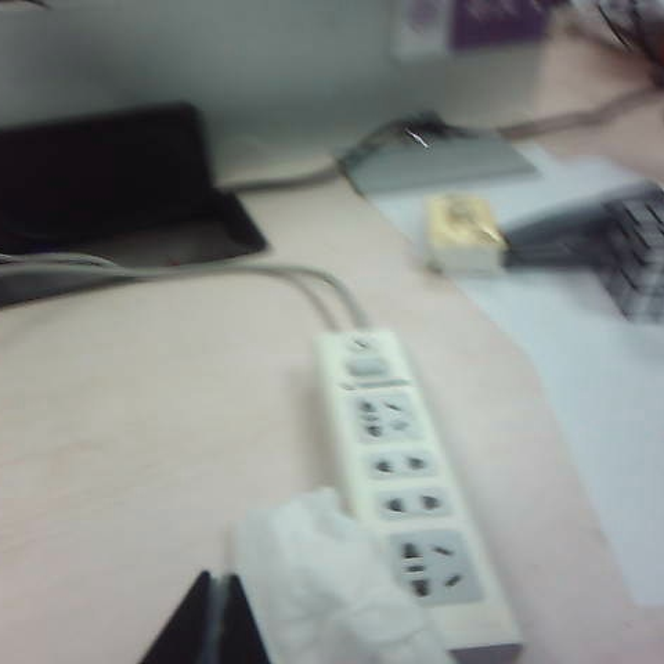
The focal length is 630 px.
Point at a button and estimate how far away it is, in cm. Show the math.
Location: (361, 367)
Opposite edges: (347, 368), (386, 365)
Size in pixels = sqrt((386 - 347)^2 + (368 - 365)^2) = 39 px
True size ≈ 2.3 cm
Depth = focal length * true size / size in pixels = 630 * 2.3 / 39 = 37.2 cm
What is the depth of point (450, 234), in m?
0.488
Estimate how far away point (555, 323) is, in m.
0.450
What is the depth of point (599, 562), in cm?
31.0
